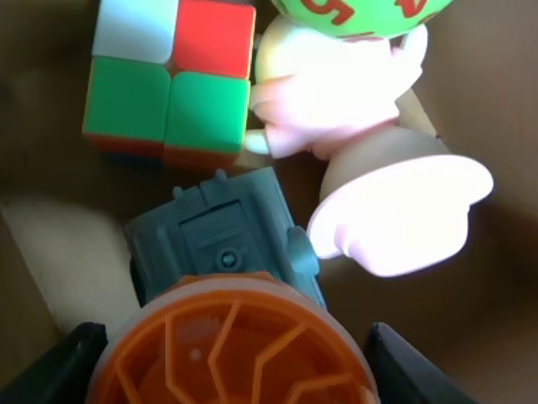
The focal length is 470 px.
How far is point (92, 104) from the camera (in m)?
0.142
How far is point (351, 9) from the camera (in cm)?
12.3
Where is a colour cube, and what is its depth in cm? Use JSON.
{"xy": [169, 89], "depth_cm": 14.5}
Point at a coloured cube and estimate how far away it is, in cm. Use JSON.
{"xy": [130, 84], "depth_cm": 14.4}
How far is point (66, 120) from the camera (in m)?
0.193
